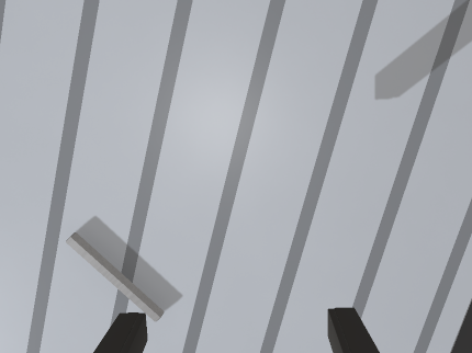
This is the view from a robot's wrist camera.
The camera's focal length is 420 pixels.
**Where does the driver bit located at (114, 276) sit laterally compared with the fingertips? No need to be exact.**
left by 2 inches

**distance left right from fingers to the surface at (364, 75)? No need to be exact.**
right by 2 inches

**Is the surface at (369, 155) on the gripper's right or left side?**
right

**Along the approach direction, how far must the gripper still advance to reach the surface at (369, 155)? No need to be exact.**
2 inches

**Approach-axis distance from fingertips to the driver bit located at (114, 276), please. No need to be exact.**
2 inches

